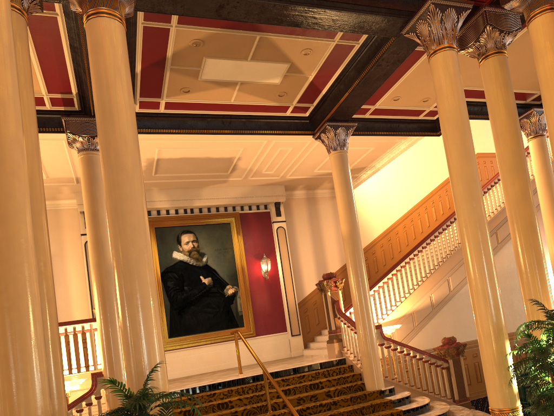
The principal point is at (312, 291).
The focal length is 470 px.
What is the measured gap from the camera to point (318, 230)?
556 inches

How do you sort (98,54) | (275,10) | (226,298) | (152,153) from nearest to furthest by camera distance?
(98,54) → (275,10) → (152,153) → (226,298)

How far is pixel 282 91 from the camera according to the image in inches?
310

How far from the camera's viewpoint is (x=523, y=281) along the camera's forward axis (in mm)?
6010

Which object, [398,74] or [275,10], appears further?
[398,74]

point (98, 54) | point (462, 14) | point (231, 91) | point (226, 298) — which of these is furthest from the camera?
point (226, 298)

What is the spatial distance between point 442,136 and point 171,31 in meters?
3.70

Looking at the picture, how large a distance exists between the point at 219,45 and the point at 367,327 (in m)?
5.06

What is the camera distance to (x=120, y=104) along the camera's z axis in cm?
428

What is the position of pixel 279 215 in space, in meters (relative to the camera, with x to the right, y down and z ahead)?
(-1.01, -2.15, 13.34)

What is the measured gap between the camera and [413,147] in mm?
15801

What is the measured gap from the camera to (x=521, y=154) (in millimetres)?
6043

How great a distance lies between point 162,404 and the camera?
349cm

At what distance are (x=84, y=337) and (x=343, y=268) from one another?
286 inches

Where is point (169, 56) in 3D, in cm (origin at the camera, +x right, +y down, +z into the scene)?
(-202, -321, 642)

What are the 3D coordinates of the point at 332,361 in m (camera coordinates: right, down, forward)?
(0.40, 1.37, 9.37)

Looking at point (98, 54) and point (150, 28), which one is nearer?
point (98, 54)

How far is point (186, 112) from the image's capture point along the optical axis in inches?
316

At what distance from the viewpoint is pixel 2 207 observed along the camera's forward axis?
3.10 metres

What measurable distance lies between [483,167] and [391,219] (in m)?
4.44

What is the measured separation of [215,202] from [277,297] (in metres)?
3.07

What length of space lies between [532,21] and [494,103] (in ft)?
3.20

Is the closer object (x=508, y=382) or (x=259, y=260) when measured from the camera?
(x=508, y=382)
